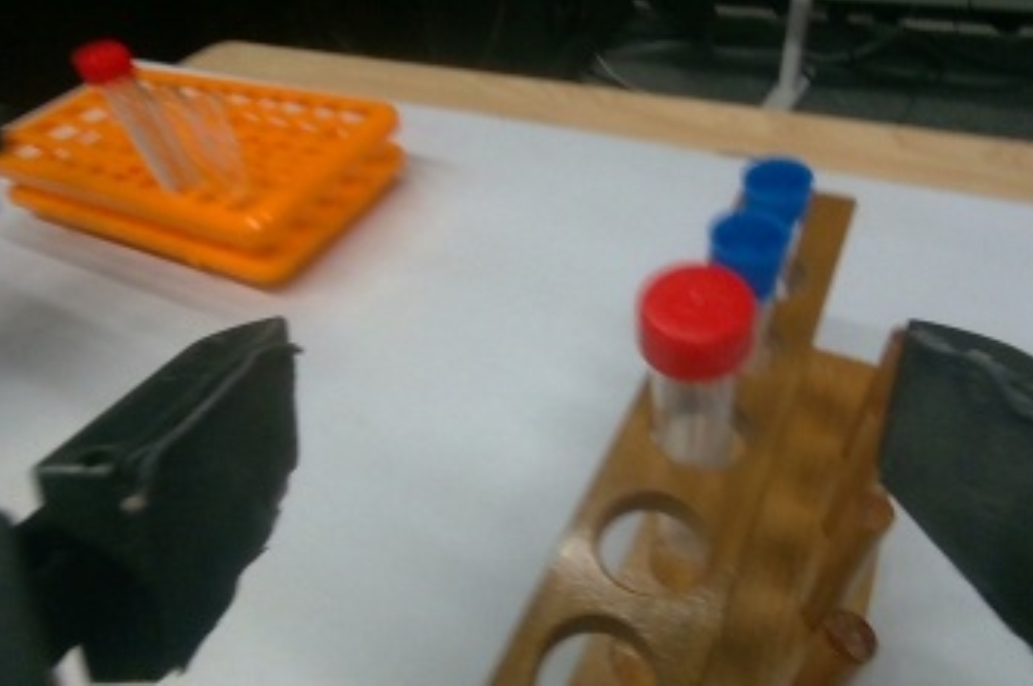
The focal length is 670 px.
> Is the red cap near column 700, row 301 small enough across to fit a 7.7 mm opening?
Nope.
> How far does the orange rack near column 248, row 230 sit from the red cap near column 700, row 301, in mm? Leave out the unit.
252
